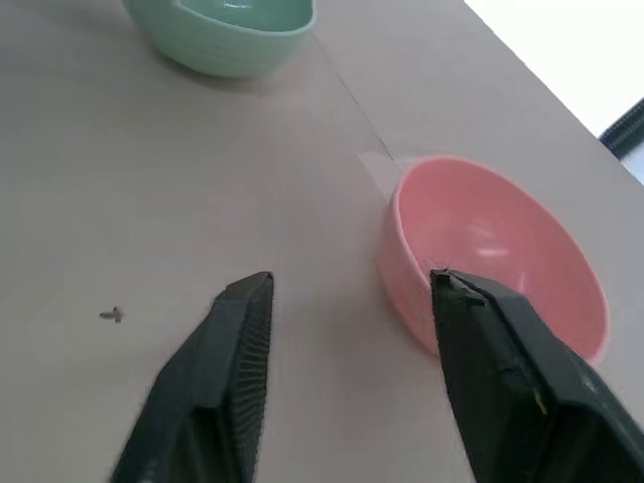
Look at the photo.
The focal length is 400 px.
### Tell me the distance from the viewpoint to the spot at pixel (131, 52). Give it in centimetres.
Somewhere near 27.4 cm.

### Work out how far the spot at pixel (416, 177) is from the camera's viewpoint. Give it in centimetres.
23.7 cm, roughly.

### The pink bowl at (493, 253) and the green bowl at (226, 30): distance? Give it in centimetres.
Straight line: 22.8 cm.

